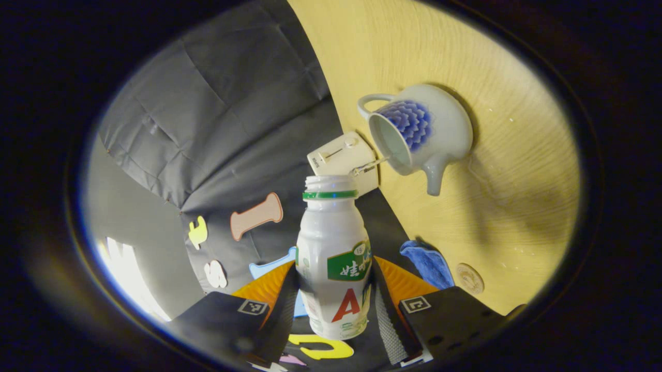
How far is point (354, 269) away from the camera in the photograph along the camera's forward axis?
0.312 ft

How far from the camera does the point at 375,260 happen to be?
0.407 ft

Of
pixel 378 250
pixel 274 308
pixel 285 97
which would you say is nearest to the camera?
pixel 274 308

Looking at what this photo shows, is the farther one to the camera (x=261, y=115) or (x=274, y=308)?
(x=261, y=115)

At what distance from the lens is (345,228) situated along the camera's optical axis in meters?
0.100

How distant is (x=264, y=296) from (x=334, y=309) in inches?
2.11

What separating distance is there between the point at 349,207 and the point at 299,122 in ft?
2.917

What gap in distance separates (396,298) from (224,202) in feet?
3.574

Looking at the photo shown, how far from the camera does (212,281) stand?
2.234ft

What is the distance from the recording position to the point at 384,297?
76 millimetres

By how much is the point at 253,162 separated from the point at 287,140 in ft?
0.813

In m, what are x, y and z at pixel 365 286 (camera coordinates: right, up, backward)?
(0.024, -0.083, -0.105)

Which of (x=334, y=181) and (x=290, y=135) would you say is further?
(x=290, y=135)

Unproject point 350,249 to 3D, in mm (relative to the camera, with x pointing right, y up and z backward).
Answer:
(10, -41, -96)

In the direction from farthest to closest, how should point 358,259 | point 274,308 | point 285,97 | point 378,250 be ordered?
point 285,97 > point 378,250 > point 358,259 > point 274,308

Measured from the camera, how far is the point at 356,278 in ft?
0.314

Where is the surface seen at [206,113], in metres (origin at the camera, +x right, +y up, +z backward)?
(-0.747, 0.498, -0.655)

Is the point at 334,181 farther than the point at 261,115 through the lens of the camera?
No

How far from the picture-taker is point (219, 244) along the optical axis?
2.517 feet

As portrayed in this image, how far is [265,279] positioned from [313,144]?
2.716 feet

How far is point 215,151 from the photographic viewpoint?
2.798ft

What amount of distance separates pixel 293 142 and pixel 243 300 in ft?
2.921

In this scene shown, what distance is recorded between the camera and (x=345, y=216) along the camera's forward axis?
103mm
